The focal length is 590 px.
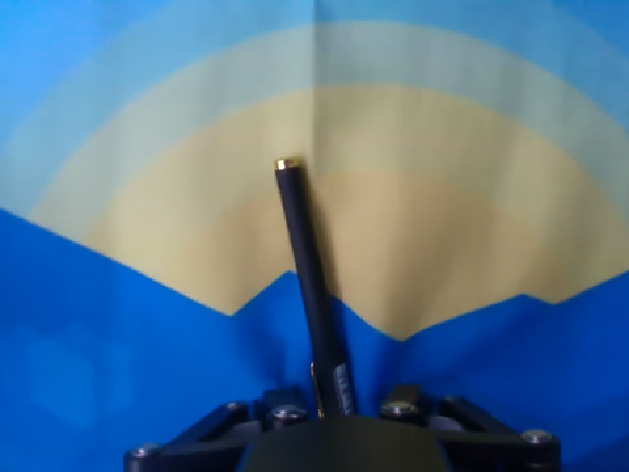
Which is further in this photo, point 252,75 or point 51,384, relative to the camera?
point 51,384

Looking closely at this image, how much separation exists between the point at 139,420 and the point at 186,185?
0.102 metres

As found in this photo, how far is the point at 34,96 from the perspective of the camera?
0.236 m

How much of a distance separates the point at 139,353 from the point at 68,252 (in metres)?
0.050

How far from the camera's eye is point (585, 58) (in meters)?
0.236

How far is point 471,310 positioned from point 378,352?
0.044 m

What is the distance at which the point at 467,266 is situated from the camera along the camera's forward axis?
0.250 metres

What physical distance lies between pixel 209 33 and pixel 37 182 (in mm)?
89

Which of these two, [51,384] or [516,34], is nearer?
[516,34]

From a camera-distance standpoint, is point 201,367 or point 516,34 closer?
point 516,34

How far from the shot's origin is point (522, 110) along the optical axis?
0.239 meters

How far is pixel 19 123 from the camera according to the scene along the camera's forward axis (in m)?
0.238

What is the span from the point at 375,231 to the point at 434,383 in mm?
73

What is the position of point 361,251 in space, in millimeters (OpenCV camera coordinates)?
(20, 6, 248)

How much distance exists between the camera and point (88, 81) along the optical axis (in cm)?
23.6

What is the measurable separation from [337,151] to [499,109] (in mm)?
69

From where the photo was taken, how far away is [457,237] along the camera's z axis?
24.8cm

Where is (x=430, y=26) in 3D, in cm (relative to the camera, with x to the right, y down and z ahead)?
(4.6, -8.3, 23.3)

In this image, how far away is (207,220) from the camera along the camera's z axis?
0.245 metres

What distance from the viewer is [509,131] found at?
0.241m

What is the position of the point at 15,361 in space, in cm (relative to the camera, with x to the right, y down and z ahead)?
(-12.2, 5.1, 25.4)
